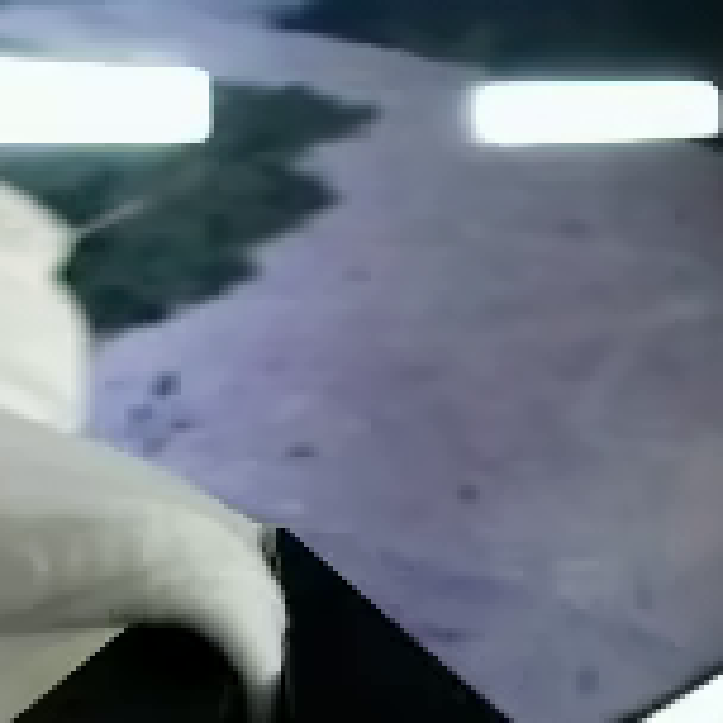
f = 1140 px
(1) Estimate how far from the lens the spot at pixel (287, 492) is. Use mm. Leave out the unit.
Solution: 460
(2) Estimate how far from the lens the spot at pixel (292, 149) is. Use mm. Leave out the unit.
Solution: 445
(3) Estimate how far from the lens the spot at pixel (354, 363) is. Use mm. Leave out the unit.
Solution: 474
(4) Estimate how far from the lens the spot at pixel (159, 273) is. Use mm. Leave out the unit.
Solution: 411
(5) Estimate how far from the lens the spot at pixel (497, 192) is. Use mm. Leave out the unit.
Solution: 519
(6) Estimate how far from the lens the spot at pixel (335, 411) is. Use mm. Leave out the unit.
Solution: 470
